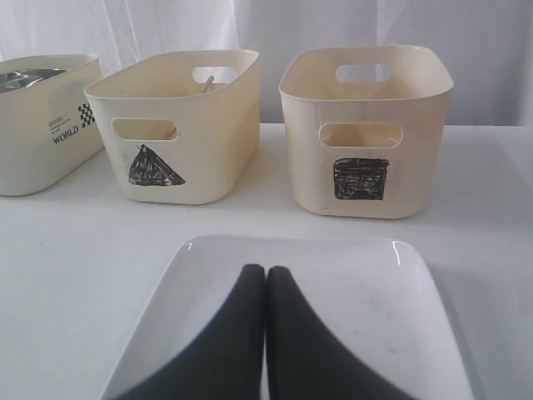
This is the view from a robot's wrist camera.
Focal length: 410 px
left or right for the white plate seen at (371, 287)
Right.
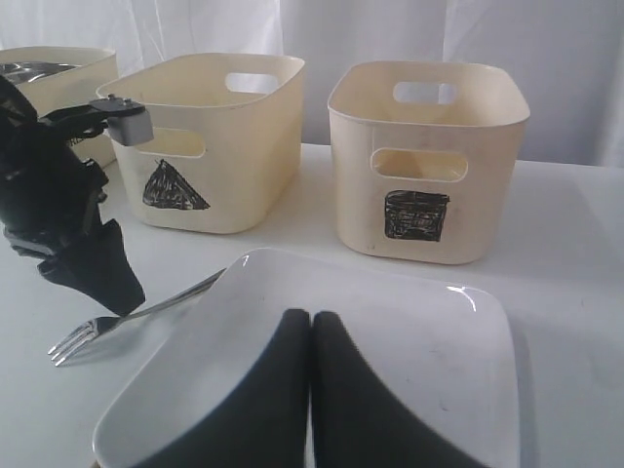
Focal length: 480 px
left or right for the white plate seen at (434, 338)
Right.
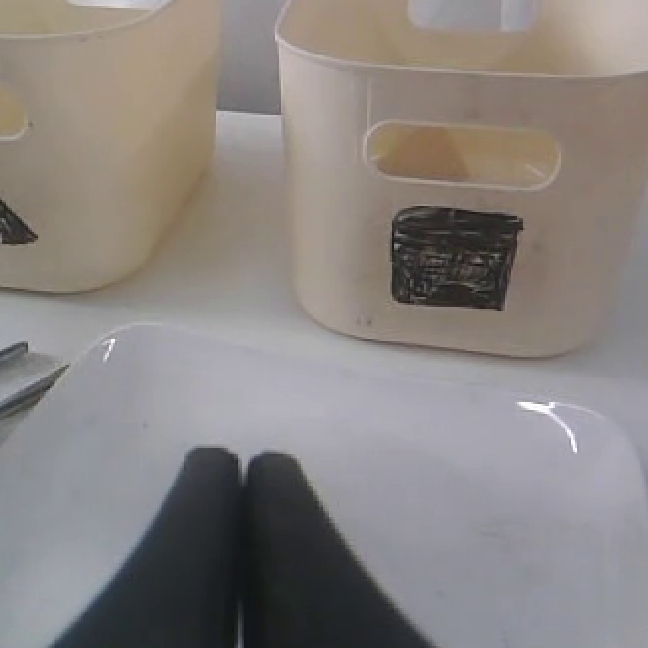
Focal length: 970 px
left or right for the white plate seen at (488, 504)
Right.
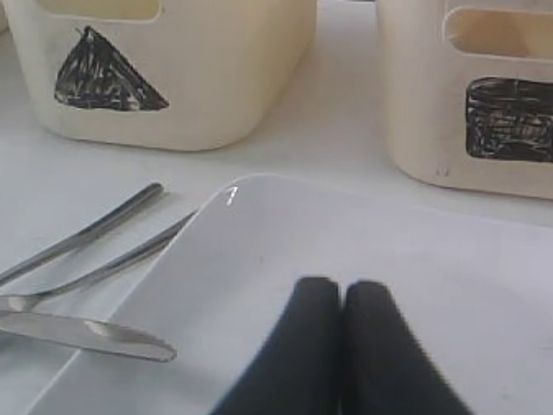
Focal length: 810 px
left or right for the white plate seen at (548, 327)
Right.
